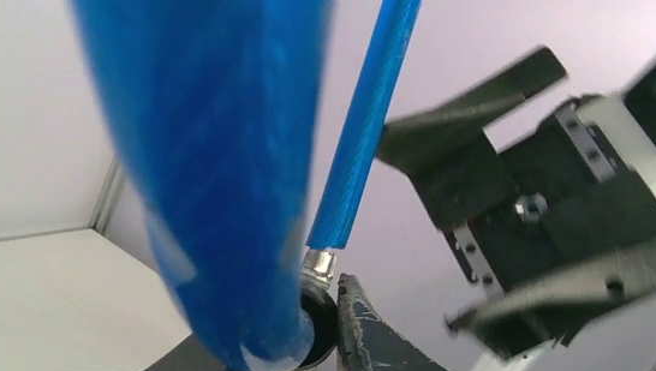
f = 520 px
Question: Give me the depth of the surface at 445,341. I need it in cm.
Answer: ~88.3 cm

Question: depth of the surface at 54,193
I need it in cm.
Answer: ~94.8 cm

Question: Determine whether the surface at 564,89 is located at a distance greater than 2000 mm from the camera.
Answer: no

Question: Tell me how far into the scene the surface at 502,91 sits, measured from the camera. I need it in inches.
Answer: ~10.8 in

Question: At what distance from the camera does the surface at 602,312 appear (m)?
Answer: ~0.240 m

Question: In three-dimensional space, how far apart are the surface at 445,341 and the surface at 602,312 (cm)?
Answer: ~68.1 cm

